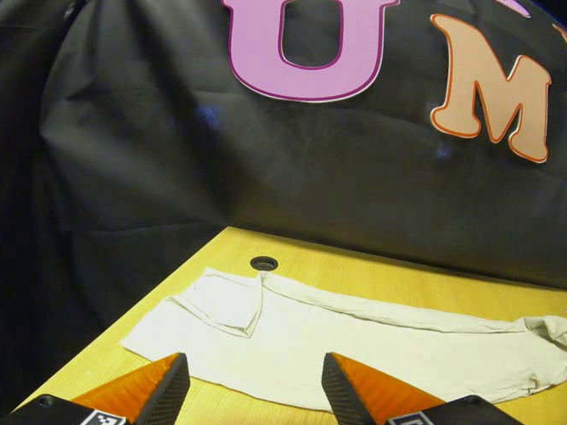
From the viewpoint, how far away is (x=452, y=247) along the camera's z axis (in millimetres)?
500

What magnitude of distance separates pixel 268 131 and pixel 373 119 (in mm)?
192

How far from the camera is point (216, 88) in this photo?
46.2 centimetres

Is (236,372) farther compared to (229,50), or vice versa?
(229,50)

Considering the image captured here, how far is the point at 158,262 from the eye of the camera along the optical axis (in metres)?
0.60

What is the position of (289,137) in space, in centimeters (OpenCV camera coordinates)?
(1.4, -15.8, 48.7)

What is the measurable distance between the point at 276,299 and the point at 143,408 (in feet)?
1.13

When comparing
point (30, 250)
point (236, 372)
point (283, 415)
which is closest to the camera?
point (283, 415)

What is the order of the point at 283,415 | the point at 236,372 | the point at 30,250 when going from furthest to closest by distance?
the point at 30,250 → the point at 236,372 → the point at 283,415

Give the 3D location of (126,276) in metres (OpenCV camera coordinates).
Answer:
(-0.396, 0.174, 0.583)

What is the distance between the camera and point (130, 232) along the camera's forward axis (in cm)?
55.4

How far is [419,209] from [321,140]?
24.1 centimetres

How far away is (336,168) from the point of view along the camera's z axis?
0.49m

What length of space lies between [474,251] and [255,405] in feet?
1.79

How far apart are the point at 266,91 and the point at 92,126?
1.237ft

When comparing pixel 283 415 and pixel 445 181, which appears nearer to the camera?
pixel 283 415

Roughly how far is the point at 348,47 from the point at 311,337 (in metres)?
0.52

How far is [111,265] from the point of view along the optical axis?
0.56 m

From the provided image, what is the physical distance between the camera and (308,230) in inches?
22.52

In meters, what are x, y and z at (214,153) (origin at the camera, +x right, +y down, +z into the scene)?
(-0.138, -0.139, 0.532)

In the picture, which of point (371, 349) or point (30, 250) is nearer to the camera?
point (371, 349)

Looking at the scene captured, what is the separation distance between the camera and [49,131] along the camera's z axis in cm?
41.5

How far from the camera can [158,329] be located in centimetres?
31.7
